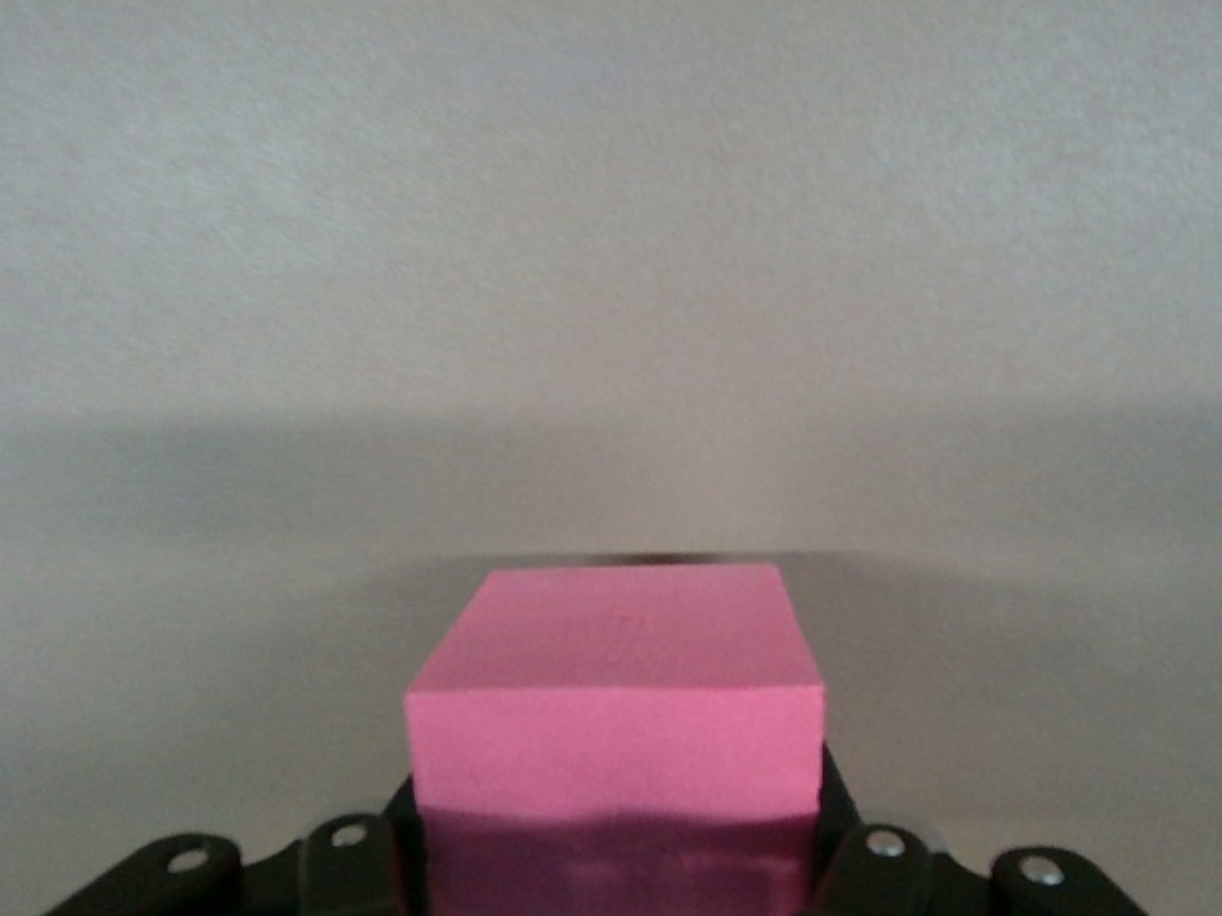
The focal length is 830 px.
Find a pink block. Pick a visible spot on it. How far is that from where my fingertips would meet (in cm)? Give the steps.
Where the fingertips would meet: pixel (635, 785), depth ≈ 16.4 cm
Pink block: pixel (617, 721), depth ≈ 11.5 cm
Ahead = object depth − fingertip depth = 11.5 − 16.4 = -4.9 cm
Right of the fingertips ≈ 0.1 cm
Down from the fingertips ≈ -2.8 cm
Total distance = √(ahead² + right² + down²) = √((-4.9)² + 0.1² + (-2.8)²) = 5.6 cm
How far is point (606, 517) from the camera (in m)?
0.202
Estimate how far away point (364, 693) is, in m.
0.215
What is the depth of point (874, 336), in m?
0.189
